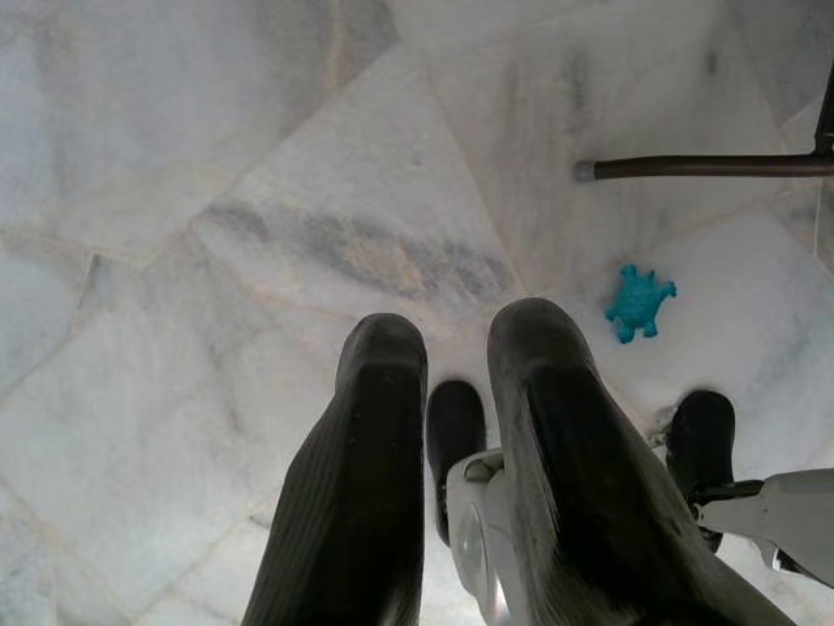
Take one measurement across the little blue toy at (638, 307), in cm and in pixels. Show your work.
Real size ~ 9.3 cm
Edge pixels: (625, 343), (652, 271)
Size in the image = sqrt((652 - 625)**2 + (343 - 271)**2) = 77 px
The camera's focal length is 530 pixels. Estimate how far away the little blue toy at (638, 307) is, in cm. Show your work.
Distance from the camera = focal length * real size / size in the image = 530 * 9.3 / 77 = 64.0 cm
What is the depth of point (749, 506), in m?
0.466
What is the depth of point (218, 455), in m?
0.657
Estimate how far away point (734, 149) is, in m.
0.662
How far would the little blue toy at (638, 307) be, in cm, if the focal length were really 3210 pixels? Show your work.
Distance from the camera = focal length * real size / size in the image = 3210 * 9.3 / 77 = 387.7 cm
